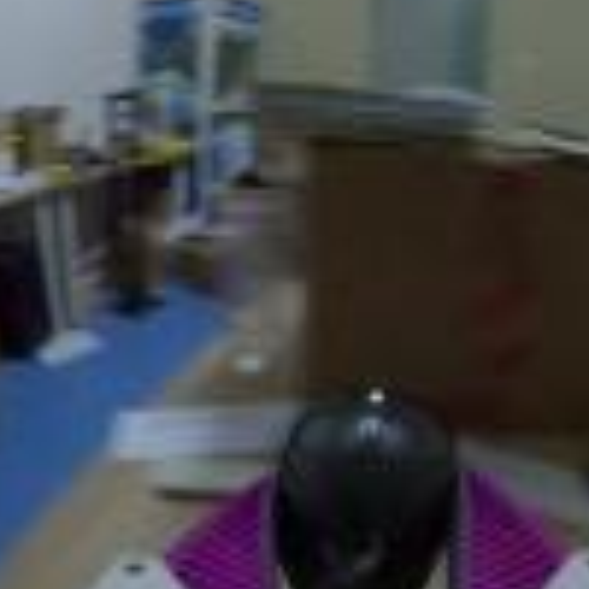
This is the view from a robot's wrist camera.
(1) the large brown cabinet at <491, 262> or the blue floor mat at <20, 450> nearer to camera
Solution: The large brown cabinet
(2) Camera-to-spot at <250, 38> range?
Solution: 3529 millimeters
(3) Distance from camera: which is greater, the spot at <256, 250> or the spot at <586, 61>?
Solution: The spot at <586, 61>
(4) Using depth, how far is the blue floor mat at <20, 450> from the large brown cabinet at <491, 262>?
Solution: 1686 millimeters
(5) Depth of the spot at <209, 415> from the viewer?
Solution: 600 millimeters
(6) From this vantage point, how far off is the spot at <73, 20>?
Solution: 2704 millimeters
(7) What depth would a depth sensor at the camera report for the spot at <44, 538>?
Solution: 397 millimeters
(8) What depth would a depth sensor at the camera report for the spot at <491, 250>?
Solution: 478 millimeters
